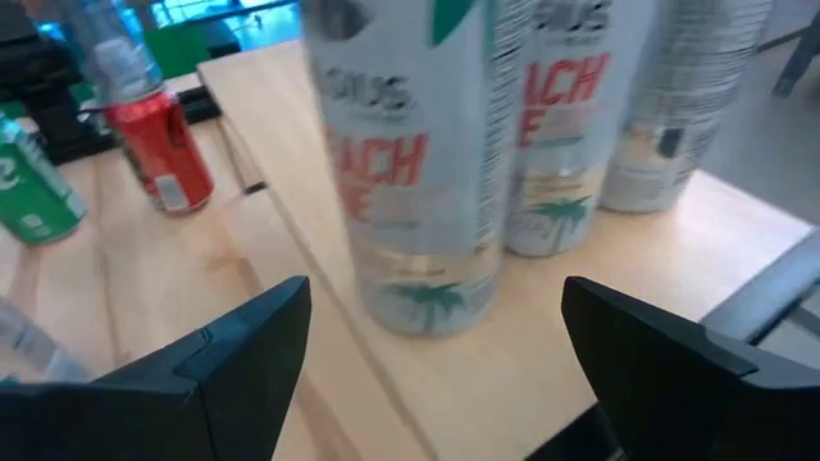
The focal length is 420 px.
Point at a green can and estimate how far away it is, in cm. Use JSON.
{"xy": [41, 205], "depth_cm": 39.5}
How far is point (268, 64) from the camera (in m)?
0.35
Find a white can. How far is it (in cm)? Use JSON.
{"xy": [710, 32], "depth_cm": 13.7}
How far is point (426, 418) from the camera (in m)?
0.13
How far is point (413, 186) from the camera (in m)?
0.10
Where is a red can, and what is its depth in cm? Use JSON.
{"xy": [146, 121], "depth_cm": 36.9}
